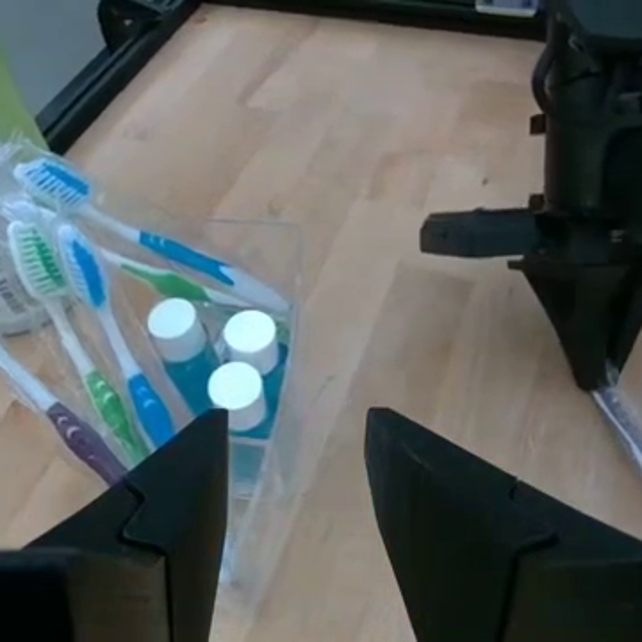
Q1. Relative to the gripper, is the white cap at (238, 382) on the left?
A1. Yes

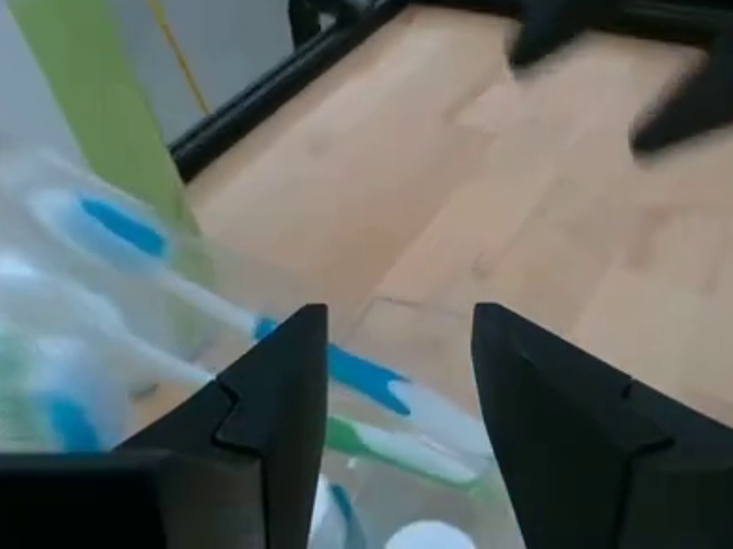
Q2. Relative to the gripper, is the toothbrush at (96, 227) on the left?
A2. Yes

